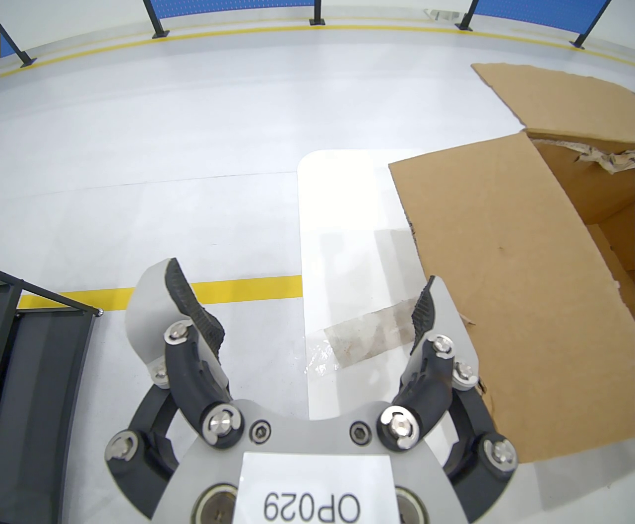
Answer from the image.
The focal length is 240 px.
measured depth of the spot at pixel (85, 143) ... 135.2 cm
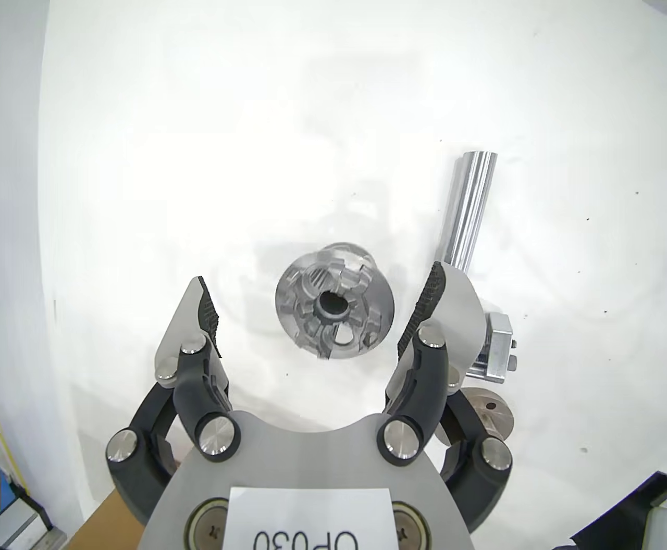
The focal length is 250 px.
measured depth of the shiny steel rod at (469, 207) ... 12.5 cm
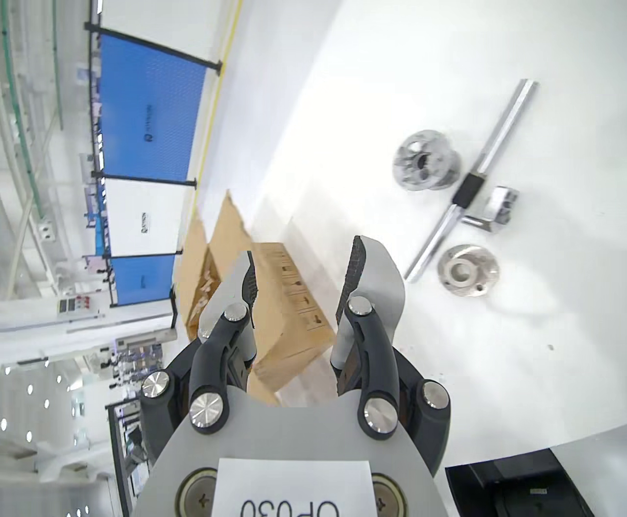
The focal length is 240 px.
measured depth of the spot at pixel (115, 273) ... 372.7 cm
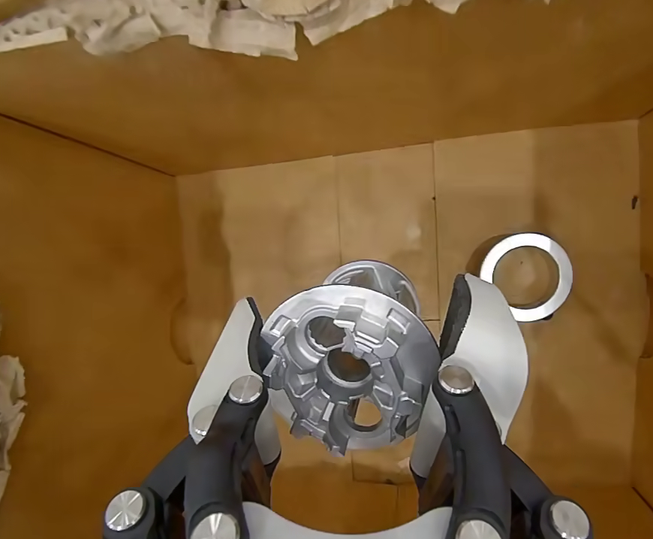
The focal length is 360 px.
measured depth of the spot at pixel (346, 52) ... 12.1 cm
